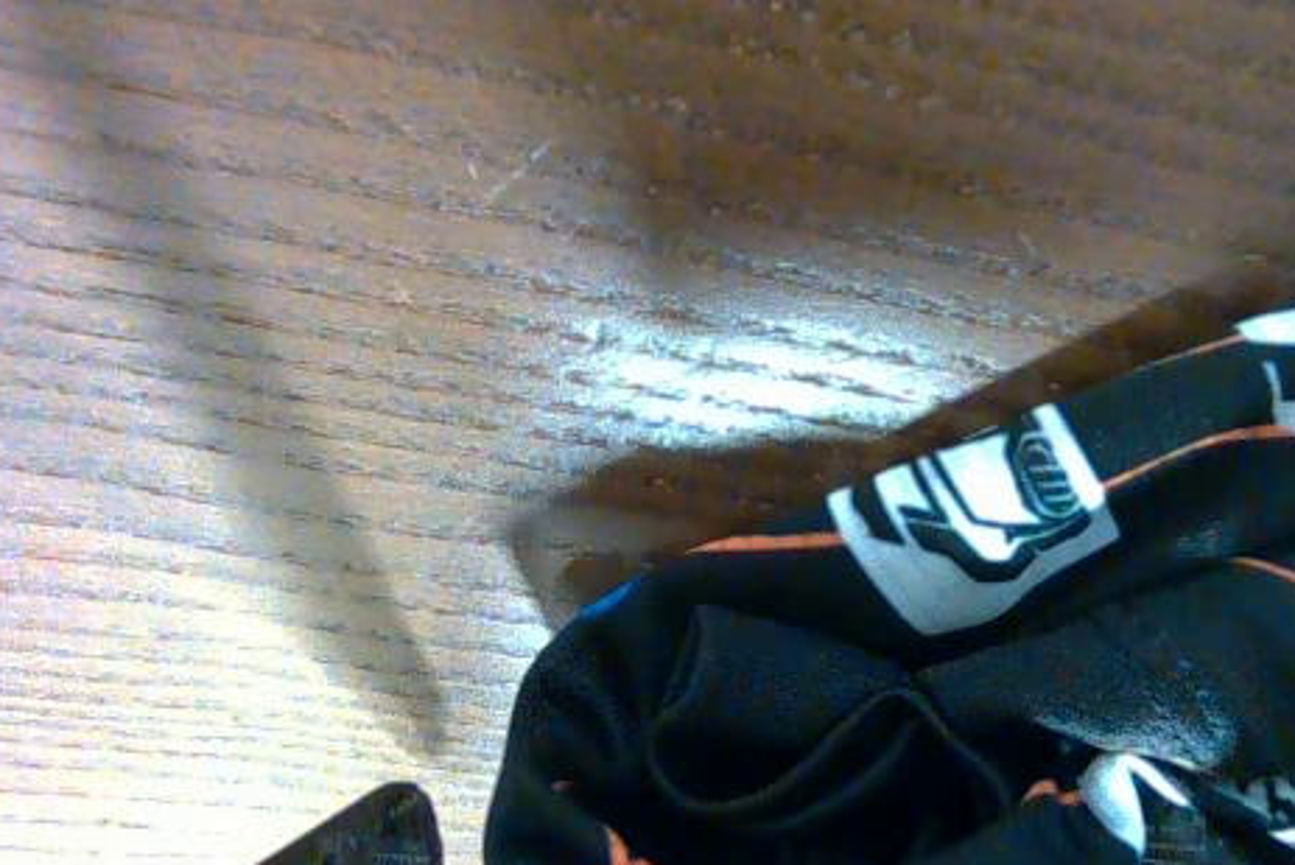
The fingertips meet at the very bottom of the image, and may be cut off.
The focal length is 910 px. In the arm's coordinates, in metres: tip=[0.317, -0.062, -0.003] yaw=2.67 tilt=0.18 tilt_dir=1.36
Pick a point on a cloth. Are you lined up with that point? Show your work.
Cloth: at (1162, 709)
Where the gripper would land: (772, 827)
Error right in the image: about 0.039 m
Error up in the image: about 0.014 m
Image right, in the arm's axes = (cos(yaw), sin(yaw)) = (cos(2.67), sin(2.67)) = (-0.891, 0.454)
Image up, in the arm's axes = (-sin(yaw), cos(yaw)) = (-0.454, -0.891)
Move = error right * image right + error up * image up = 0.039 * (-0.891, 0.454) + 0.014 * (-0.454, -0.891) = (-0.041, 0.005) m
Goal = tip + move = (0.317, -0.062) + (-0.041, 0.005) = (0.276, -0.057) m
Distance to move = sqrt((-0.041)^2 + 0.005^2) = 0.041 m
Lined up (within 0.02 m)? 0.041 >= 0.02, so no
